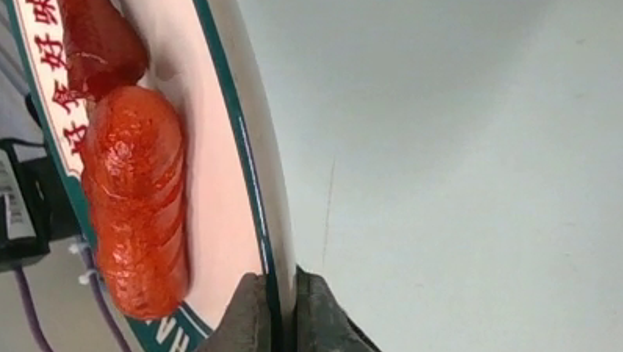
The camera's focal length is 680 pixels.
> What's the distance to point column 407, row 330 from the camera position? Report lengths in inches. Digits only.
13.4
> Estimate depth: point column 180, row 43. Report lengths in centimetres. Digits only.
16.7
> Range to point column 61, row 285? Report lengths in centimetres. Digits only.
63.1
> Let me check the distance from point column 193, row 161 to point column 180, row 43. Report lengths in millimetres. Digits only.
34
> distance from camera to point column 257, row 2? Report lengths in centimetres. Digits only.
36.2
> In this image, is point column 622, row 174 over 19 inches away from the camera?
no
